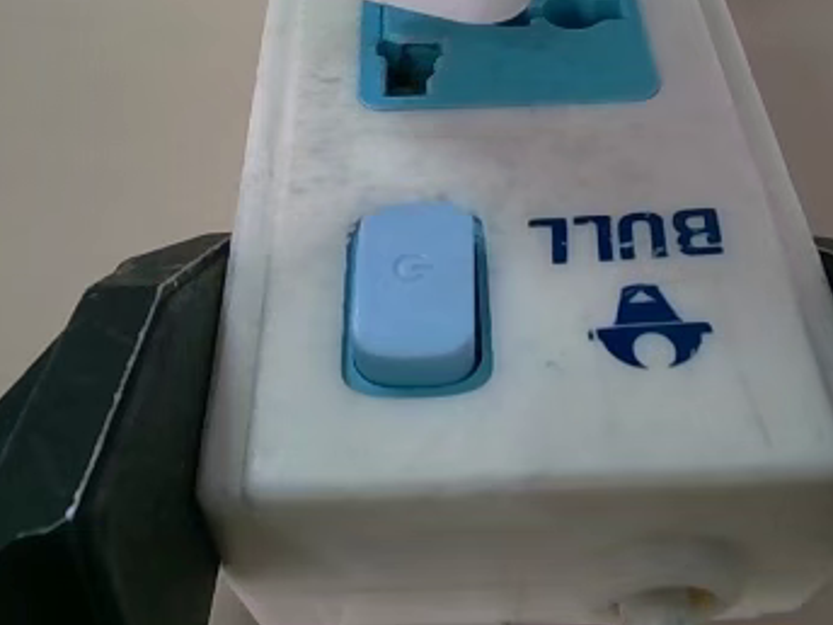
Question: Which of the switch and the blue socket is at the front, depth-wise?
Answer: switch

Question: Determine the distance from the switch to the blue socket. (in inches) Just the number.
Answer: 1.5

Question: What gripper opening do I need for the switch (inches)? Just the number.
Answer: 0.5

